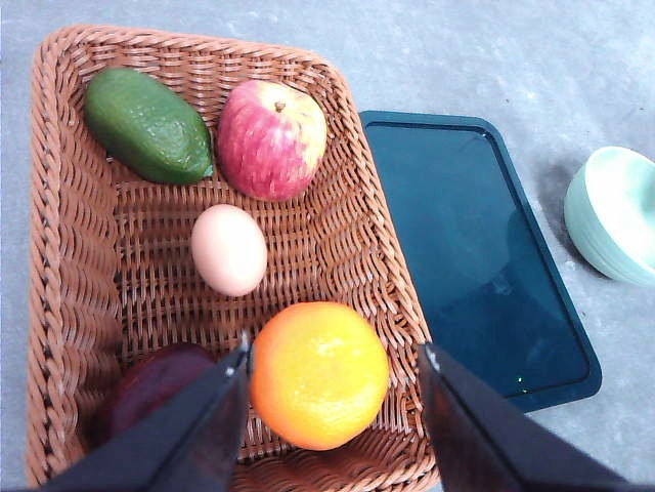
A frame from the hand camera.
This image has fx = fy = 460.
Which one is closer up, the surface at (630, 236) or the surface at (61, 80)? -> the surface at (61, 80)
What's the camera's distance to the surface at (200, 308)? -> 11.3 in
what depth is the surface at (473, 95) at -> 19.5 in
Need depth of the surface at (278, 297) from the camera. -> 12.1 in
